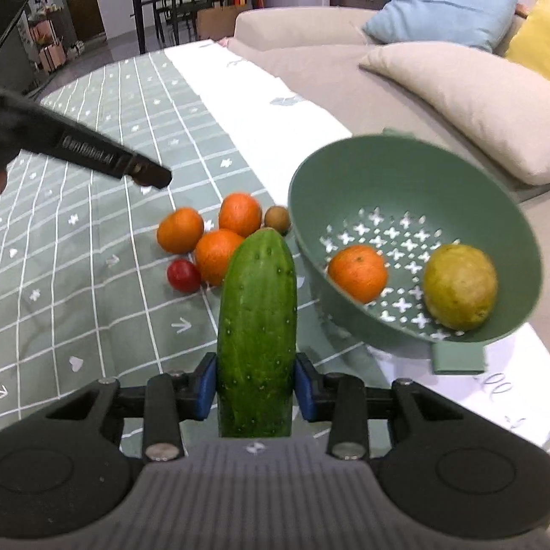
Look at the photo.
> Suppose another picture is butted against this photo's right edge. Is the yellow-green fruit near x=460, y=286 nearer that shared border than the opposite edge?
yes
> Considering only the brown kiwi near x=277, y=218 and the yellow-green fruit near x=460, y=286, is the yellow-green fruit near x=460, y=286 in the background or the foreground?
the foreground
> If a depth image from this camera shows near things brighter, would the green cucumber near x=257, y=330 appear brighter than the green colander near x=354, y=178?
yes
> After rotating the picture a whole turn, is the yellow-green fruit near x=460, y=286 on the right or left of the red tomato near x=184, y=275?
right
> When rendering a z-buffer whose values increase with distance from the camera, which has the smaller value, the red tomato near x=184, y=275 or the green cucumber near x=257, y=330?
the green cucumber
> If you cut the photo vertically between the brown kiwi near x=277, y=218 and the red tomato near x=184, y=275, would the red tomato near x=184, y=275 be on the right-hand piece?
no
